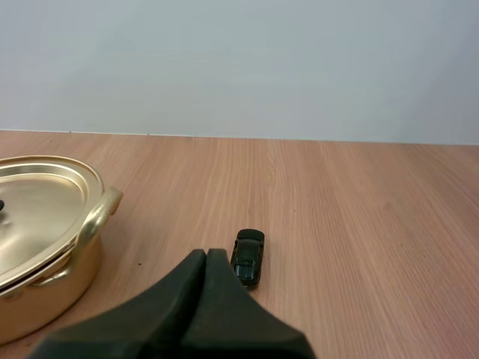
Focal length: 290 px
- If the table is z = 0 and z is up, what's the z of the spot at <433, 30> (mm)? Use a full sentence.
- Measured up from the table, the spot at <433, 30> is at 167 mm.
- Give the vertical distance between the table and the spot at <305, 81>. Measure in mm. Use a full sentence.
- The spot at <305, 81> is 97 mm above the table.
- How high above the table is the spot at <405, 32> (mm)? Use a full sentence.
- Relative to the table, the height of the spot at <405, 32> is 165 mm.
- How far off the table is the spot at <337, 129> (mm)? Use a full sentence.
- The spot at <337, 129> is 20 mm above the table.
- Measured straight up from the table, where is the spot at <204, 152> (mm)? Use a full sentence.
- The spot at <204, 152> is 0 mm above the table.
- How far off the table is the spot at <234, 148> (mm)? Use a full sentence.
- Measured up from the table, the spot at <234, 148> is at 0 mm.
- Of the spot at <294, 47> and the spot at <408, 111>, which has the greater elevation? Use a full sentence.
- The one that's higher is the spot at <294, 47>.
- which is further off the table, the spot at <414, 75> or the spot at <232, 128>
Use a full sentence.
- The one that's higher is the spot at <414, 75>.
